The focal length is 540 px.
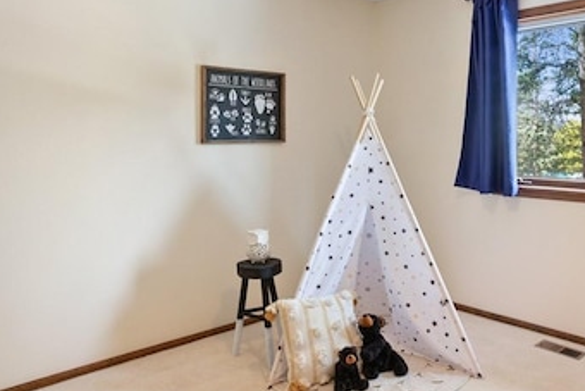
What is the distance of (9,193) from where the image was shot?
9.70ft

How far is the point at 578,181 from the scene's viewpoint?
3147mm

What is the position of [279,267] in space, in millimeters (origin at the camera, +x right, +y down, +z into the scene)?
(-57, 414, 3251)

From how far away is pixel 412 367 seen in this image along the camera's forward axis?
295 cm

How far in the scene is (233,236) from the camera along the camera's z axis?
3784mm

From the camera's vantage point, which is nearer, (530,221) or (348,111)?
(530,221)

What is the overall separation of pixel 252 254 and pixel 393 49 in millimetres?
2090

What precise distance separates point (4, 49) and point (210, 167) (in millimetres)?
1290

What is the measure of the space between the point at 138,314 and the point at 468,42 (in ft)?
9.10

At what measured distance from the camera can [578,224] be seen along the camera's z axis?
309 centimetres

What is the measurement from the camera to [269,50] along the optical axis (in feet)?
12.5

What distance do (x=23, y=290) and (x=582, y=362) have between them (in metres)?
3.00

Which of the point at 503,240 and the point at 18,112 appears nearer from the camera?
the point at 18,112

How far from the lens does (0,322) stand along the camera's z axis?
9.83 feet

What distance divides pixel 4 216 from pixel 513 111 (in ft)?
9.56

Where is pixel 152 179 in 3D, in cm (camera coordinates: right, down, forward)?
(-82, -11, 341)

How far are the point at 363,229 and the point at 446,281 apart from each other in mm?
1091

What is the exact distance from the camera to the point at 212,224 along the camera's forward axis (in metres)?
3.68

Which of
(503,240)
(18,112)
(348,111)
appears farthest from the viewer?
(348,111)

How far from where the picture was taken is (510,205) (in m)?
3.47

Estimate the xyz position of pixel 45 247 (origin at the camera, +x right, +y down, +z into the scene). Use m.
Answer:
(-1.25, 0.25, 3.09)

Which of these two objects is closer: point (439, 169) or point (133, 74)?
point (133, 74)

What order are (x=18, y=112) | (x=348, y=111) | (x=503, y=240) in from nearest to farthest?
(x=18, y=112), (x=503, y=240), (x=348, y=111)
